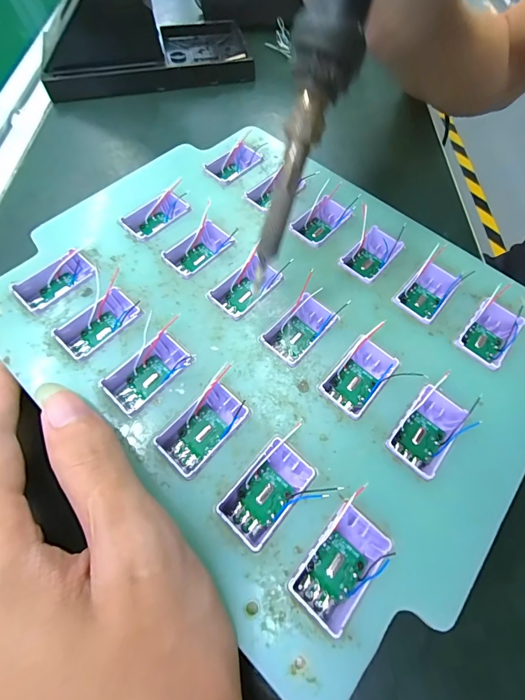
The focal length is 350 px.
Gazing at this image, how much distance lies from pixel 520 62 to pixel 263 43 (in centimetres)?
22.7

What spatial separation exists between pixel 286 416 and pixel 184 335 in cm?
5.4

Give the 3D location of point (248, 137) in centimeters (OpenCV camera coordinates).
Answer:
(-0.8, -12.8, 19.8)

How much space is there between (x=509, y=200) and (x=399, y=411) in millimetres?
1844

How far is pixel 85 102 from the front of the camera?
0.875ft

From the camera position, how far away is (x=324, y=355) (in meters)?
0.147

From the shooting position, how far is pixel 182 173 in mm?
191

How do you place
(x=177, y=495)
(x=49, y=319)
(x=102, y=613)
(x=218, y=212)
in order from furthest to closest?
(x=218, y=212)
(x=49, y=319)
(x=177, y=495)
(x=102, y=613)

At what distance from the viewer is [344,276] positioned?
0.530 feet

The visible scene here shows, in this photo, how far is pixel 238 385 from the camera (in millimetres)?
143

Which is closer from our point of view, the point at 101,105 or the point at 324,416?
the point at 324,416

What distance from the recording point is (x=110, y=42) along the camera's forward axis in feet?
0.832

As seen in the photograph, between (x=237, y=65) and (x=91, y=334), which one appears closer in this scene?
(x=91, y=334)

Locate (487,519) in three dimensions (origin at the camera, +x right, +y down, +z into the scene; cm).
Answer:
(7.8, 5.7, 12.1)

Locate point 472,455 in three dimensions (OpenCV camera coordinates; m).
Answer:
(0.078, 0.038, 0.128)

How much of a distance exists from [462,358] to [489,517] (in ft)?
0.192

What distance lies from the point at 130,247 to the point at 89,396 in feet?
0.238

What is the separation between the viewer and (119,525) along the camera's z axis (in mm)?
105

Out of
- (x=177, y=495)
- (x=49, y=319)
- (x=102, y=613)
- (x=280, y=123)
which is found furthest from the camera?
(x=280, y=123)

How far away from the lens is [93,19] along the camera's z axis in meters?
0.236

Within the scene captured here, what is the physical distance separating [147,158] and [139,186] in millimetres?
92

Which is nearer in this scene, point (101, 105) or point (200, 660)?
point (200, 660)

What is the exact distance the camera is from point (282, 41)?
285mm
